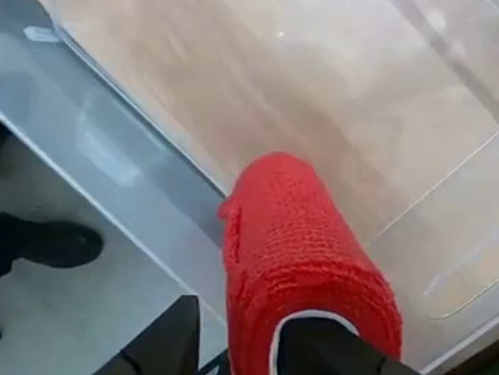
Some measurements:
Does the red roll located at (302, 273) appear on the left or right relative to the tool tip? Easy: right.
